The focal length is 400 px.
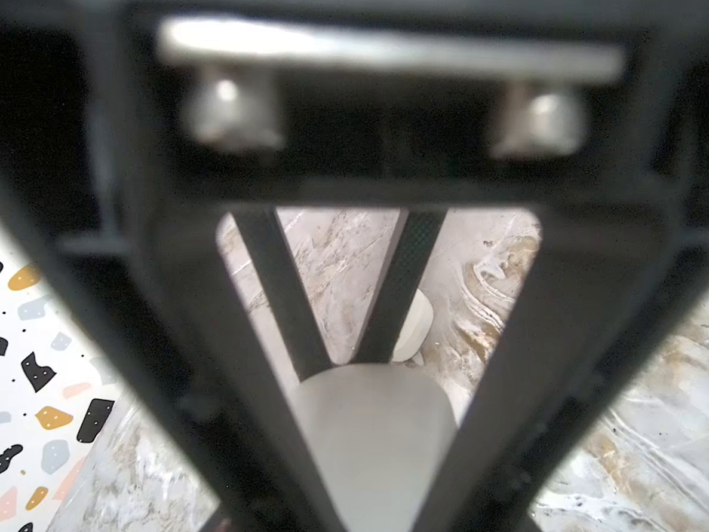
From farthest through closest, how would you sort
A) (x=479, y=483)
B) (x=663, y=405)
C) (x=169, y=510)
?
(x=169, y=510) → (x=663, y=405) → (x=479, y=483)

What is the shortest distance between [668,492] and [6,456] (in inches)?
26.26

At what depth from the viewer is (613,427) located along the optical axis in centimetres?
22.9

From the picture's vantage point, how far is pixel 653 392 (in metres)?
0.227

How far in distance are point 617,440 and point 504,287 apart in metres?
0.126

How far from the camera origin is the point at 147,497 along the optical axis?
42.5 centimetres

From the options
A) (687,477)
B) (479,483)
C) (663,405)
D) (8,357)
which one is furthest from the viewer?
(8,357)

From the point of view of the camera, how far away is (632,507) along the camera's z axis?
0.676ft

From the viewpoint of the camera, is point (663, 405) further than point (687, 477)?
Yes

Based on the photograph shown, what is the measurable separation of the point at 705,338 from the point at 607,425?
2.90 inches

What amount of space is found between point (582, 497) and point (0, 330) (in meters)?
0.630

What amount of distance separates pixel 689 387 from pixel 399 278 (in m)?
0.214

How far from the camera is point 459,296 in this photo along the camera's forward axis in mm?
339

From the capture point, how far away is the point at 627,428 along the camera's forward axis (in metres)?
0.225

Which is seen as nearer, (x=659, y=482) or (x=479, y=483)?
(x=479, y=483)

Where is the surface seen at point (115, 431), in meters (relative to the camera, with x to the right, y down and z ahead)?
(-0.313, 0.203, 0.527)

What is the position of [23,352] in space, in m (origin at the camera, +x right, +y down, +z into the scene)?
(-0.418, 0.102, 0.514)

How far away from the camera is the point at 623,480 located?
21.4 centimetres

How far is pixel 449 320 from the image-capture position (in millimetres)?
332

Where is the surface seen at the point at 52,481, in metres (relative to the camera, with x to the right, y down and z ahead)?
(-0.395, 0.264, 0.527)

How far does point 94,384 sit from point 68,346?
6.1 centimetres

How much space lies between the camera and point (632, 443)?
221mm
